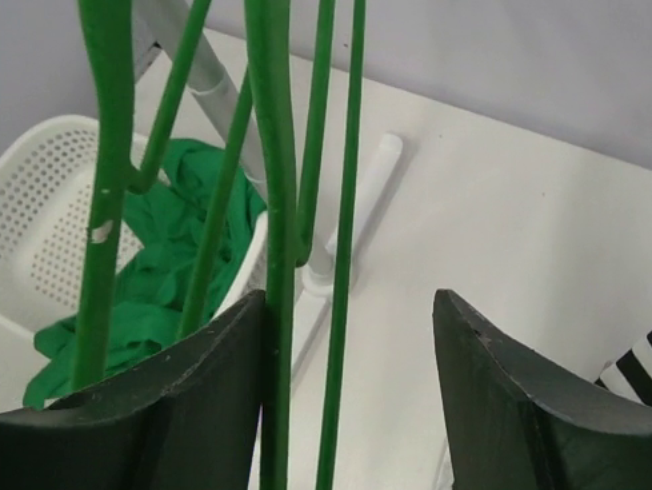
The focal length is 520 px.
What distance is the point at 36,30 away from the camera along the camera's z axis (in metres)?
0.683

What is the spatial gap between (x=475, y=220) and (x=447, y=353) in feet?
1.580

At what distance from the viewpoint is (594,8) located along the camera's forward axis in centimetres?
43.3

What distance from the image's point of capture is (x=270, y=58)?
0.115 meters

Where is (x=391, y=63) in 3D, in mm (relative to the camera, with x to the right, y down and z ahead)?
(83, -228, 646)

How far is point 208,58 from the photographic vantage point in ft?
0.821

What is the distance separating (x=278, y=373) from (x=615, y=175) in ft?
1.835

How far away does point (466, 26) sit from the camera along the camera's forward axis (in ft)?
1.730

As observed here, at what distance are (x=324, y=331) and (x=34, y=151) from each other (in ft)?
1.371

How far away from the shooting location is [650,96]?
1.591 ft

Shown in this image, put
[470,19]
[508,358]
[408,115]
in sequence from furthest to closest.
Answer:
[408,115] → [470,19] → [508,358]

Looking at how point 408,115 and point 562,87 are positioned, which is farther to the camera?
point 408,115

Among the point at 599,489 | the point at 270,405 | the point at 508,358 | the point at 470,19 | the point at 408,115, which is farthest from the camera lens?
the point at 408,115

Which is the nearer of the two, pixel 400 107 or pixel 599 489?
pixel 599 489

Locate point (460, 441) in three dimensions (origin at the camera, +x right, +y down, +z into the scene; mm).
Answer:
(28, 40, 107)

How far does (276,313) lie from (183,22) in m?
0.153

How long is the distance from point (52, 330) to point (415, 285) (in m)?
0.373

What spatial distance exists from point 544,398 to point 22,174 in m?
0.714

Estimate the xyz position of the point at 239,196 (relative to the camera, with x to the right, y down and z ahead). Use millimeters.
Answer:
(-87, -49, 540)

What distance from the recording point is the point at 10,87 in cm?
68.5

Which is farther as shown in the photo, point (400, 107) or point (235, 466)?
point (400, 107)

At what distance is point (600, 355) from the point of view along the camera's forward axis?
1.643 feet

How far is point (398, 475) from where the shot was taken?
1.647ft
